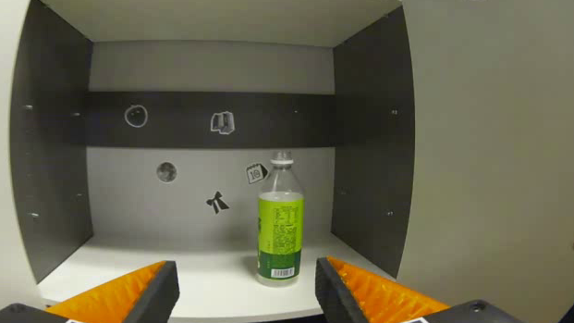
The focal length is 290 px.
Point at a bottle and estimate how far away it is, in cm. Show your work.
Location: (282, 197)
Opposite edges: (258, 217), (303, 218)
Size in pixels = √((303 - 258)² + (218 - 217)²) = 45 px
Actual size ≈ 5.7 cm
Depth = focal length × actual size / size in pixels = 290 × 5.7 / 45 = 36.7 cm
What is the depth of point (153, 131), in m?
0.527
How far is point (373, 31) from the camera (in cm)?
41.9
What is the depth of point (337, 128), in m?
0.553
